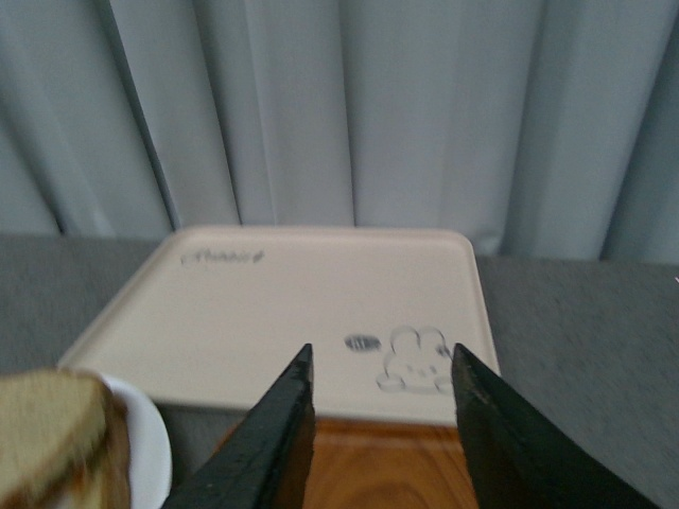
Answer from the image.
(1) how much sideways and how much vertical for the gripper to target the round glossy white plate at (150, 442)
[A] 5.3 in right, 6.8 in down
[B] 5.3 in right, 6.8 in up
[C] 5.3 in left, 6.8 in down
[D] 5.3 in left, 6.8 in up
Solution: C
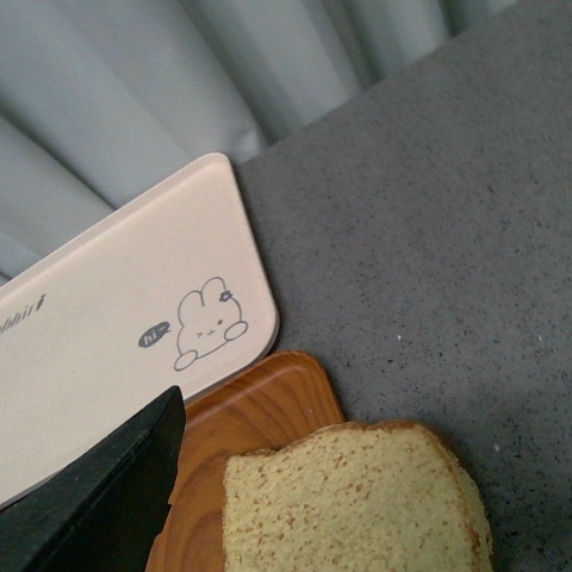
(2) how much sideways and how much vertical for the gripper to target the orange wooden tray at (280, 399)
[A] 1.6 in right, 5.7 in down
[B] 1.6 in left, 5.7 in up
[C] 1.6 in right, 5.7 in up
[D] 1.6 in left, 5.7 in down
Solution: D
